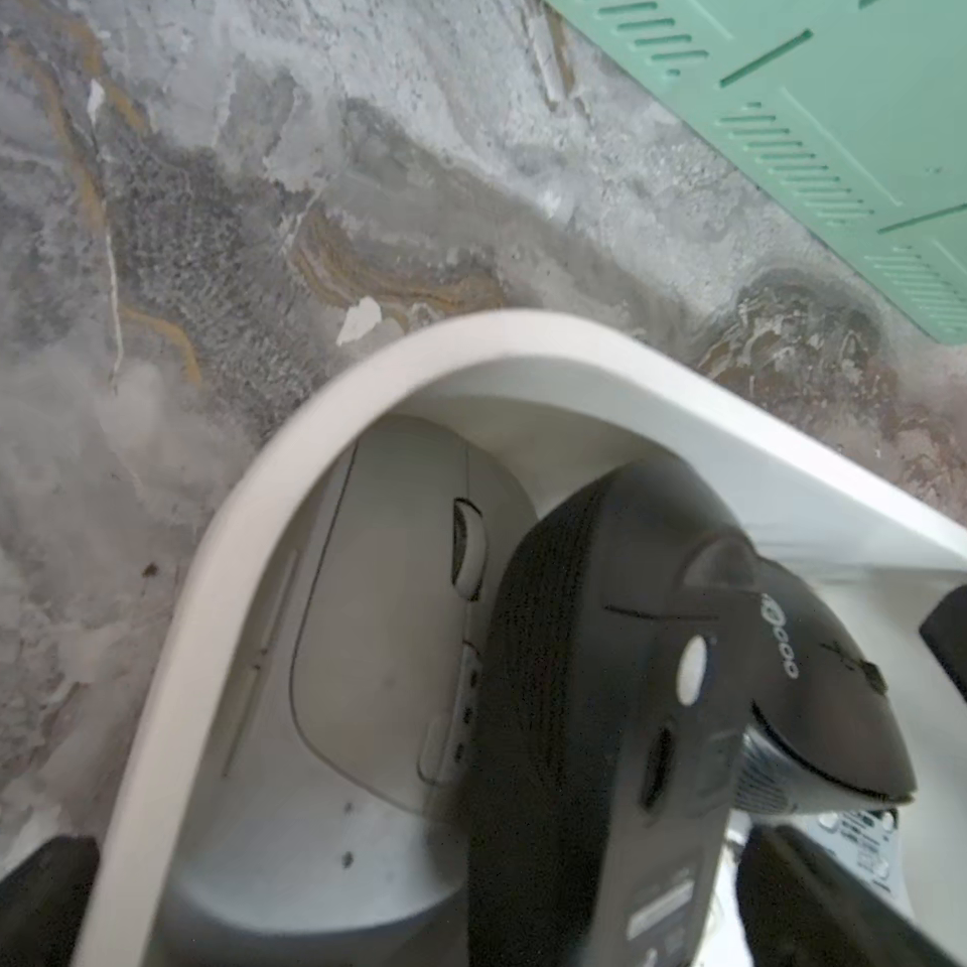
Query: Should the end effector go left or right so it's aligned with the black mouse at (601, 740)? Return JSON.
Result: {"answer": "right"}
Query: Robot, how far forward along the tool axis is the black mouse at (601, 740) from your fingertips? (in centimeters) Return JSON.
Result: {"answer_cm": 0.5}
